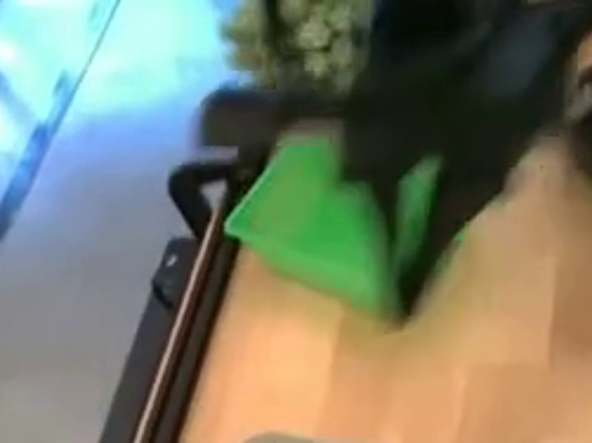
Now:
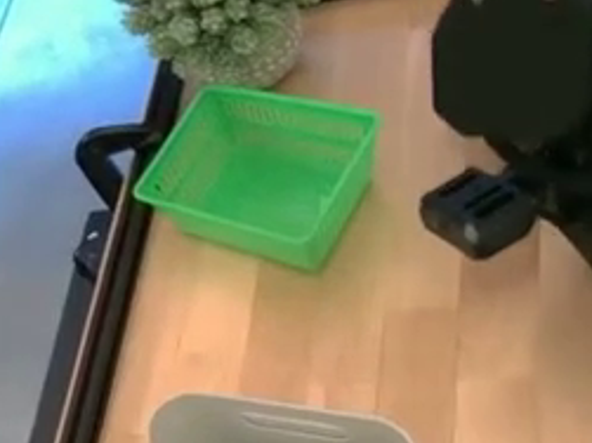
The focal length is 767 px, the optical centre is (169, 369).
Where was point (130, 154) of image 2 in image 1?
[222, 187]
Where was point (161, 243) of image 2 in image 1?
[247, 278]
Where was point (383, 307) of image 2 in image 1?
[469, 360]
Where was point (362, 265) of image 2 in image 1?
[450, 315]
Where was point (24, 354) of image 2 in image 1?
[92, 371]
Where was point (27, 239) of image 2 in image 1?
[104, 258]
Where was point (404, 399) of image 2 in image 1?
out of view
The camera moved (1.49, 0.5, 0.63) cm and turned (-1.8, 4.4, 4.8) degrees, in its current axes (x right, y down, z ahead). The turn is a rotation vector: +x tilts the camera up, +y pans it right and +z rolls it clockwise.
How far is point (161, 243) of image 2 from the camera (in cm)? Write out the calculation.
Same point in image 1: (247, 278)
Lens distortion: small
With the camera's turn undone = (247, 278) rotated by (1.8, -4.4, -4.8) degrees = (179, 250)
Parallax in x = 179 - 161 = 18 px
Pixels from centre = 179 - 169 = 10 px
Depth = (focal length · move right - pixels from centre · move ahead) / parallax = (767 · 1.49 - 10 · 0.63) / 18 = (1142.83 - 6.3) / 18 = 1136.53 / 18 = 63.1 cm
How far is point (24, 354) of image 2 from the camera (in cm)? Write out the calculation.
Same point in image 1: (92, 371)
Lens distortion: small
With the camera's turn undone = (92, 371) rotated by (1.8, -4.4, -4.8) degrees = (31, 356)
Parallax in x = 31 - 24 = 7 px, too small to triangulate
Estimated depth ≈ 162.9 cm
